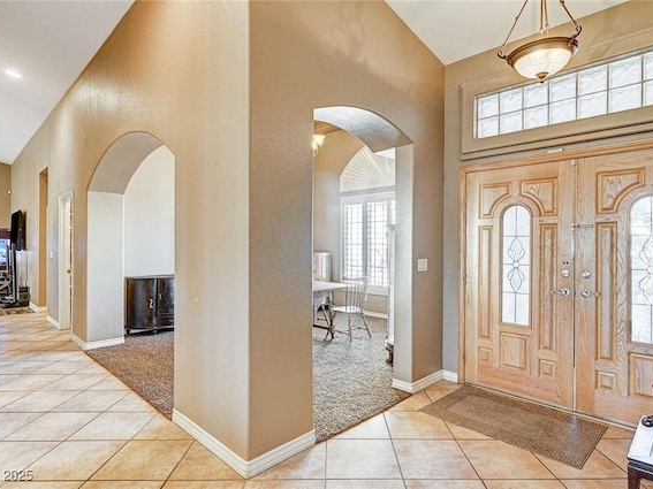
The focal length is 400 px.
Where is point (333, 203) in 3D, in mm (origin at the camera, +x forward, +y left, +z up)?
(8085, -147, 849)

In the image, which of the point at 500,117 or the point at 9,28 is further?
the point at 9,28

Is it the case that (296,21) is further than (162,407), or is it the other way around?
(162,407)

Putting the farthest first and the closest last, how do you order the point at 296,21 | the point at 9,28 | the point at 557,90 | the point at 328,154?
the point at 328,154 → the point at 9,28 → the point at 557,90 → the point at 296,21

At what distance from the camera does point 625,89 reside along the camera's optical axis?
9.83ft

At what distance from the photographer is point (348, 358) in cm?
475

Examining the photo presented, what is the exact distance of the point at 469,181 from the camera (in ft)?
12.7

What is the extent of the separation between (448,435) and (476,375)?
1.12 meters

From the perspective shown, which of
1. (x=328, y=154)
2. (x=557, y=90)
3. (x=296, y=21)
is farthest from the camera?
(x=328, y=154)

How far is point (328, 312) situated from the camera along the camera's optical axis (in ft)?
20.3

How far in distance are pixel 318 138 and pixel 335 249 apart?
285 centimetres

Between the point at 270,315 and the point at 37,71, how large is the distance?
5582mm

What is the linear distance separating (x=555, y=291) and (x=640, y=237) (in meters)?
0.74

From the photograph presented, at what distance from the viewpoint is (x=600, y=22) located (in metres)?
3.12

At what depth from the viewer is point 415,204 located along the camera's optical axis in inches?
147

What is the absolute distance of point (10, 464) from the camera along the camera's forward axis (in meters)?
2.59

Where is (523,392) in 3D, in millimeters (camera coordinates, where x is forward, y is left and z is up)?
(3528, -1783, -1343)

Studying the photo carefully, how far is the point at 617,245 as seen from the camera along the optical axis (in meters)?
3.03

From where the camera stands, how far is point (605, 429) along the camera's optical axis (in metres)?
2.96

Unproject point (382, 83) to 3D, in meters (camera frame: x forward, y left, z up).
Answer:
(3.41, -0.49, 1.40)

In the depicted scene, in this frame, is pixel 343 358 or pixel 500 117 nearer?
pixel 500 117

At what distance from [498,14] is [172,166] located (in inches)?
219

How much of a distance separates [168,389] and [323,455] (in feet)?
6.29
